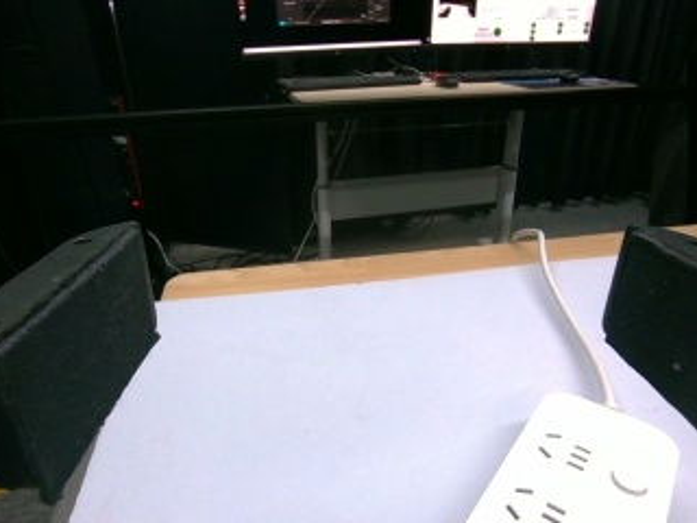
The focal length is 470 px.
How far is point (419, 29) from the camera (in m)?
1.66
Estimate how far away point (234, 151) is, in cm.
201.1
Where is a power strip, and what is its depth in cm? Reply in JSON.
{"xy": [589, 467], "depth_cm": 22.8}
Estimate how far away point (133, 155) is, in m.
1.97
